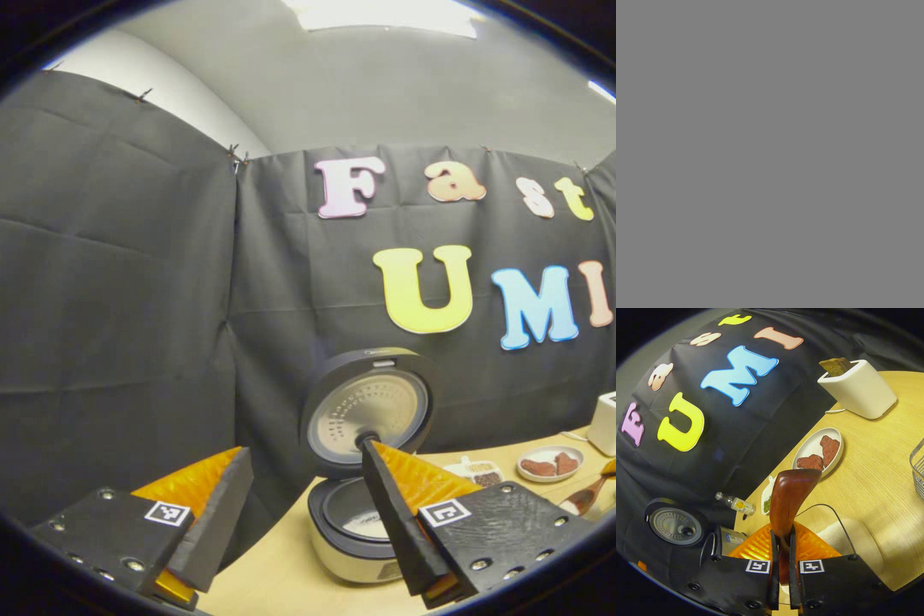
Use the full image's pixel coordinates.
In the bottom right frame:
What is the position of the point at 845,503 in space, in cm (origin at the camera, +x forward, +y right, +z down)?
(24.4, 15.6, 9.9)

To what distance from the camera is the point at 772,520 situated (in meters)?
0.101

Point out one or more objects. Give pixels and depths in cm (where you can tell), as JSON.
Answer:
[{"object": "dark wooden spoon", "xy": [789, 496], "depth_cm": 8.6}, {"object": "table", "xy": [894, 488], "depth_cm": 16.2}, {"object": "small divided dish", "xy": [767, 500]}, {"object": "white toaster", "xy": [858, 389], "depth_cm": 21.4}, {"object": "small bottle", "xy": [734, 504], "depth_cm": 56.3}]

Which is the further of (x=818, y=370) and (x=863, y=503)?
(x=818, y=370)

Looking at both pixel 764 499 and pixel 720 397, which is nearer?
pixel 764 499

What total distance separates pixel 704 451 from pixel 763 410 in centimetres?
41.8

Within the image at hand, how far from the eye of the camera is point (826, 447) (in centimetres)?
38.9

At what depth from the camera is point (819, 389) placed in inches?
25.30

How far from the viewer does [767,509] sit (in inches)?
18.96

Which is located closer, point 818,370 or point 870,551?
point 870,551

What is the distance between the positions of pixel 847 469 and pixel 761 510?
38.1 cm

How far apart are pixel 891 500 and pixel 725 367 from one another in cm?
92.0

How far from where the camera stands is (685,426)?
2.229ft

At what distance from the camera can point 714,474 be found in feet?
2.582

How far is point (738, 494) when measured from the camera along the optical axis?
854mm

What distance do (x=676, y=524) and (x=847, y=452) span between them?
2.045 ft

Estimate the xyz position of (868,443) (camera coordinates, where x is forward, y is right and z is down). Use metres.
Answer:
(0.272, 0.241, -0.054)

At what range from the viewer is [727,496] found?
0.573 meters
